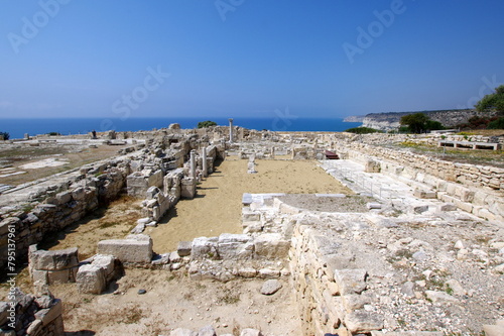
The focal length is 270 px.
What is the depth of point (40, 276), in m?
5.27
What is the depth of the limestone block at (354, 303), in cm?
292.3
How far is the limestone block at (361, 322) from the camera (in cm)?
266.0
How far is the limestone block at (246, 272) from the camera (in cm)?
546.1
